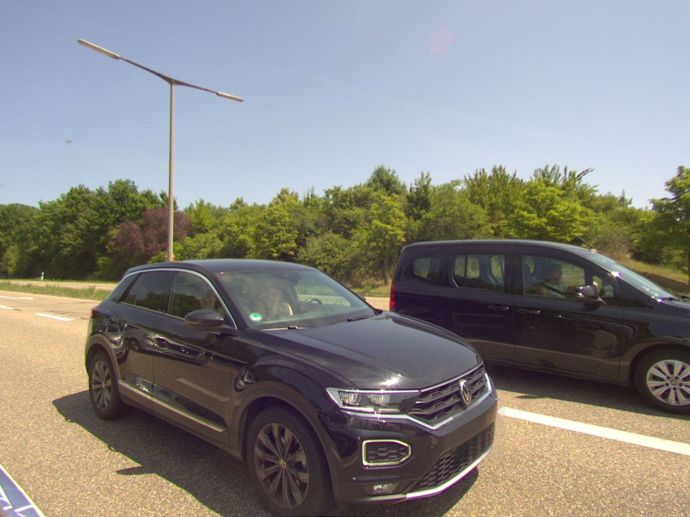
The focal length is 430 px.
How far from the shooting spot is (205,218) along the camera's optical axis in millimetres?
48517

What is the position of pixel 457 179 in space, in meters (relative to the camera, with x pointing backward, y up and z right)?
(-29.76, 5.29, 7.71)

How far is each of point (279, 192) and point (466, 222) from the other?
30.0 meters

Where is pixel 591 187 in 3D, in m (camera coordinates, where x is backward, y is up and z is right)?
(-36.69, 5.78, 20.59)

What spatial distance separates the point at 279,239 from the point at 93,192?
4152 cm

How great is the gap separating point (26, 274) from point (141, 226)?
38.8m

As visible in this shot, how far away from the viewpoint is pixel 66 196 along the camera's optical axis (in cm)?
6004

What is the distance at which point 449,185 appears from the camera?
29.9 meters

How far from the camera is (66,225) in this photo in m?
60.6

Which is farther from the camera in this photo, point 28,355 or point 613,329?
point 28,355

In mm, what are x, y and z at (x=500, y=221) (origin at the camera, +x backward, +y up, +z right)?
(-31029, 2556, 10997)

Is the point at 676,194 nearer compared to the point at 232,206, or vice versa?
the point at 676,194

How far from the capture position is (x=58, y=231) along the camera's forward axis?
60.5 m

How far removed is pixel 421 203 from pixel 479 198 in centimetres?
469

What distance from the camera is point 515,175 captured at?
107 ft

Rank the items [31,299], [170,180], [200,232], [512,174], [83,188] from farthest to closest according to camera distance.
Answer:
[83,188], [200,232], [512,174], [31,299], [170,180]

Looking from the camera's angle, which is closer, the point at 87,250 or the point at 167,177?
the point at 167,177

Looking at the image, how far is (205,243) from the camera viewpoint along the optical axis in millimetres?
44753

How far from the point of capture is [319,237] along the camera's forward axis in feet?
119

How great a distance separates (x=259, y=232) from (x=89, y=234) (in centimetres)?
2909

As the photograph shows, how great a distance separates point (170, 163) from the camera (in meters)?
16.9

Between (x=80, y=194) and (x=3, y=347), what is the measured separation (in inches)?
2498

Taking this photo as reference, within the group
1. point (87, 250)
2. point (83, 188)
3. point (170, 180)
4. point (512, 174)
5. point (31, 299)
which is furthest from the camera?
point (83, 188)
